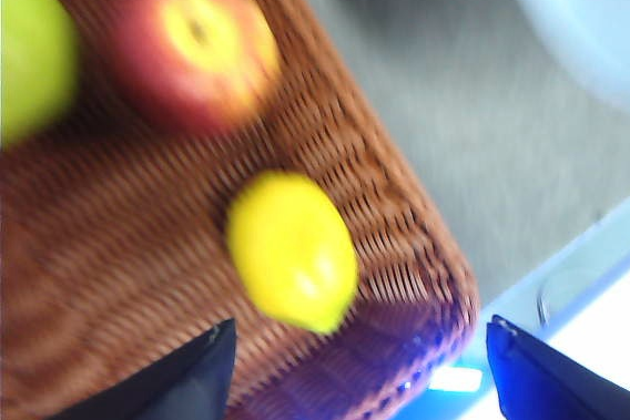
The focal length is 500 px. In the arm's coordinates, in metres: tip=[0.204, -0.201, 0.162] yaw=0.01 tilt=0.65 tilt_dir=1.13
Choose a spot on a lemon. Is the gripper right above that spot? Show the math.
Lemon: at (291, 249)
Where the gripper would land: (274, 340)
Error right in the image ≈ -0.004 m
Error up in the image ≈ 0.039 m
Image right, in the arm's axes = (cos(yaw), sin(yaw)) = (cos(0.01), sin(0.01)) = (1.000, 0.010)
Image up, in the arm's axes = (-sin(yaw), cos(yaw)) = (-0.010, 1.000)
Move = error right · image right + error up · image up = -0.004 · (1.000, 0.010) + 0.039 · (-0.010, 1.000) = (-0.004, 0.039) m
Target = tip + move = (0.204, -0.201) + (-0.004, 0.039) = (0.200, -0.162) m
Length of the move = √((-0.004)² + 0.039²) = 0.039 m
Lined up (within 0.02 m)? 0.039 ≥ 0.02, so no
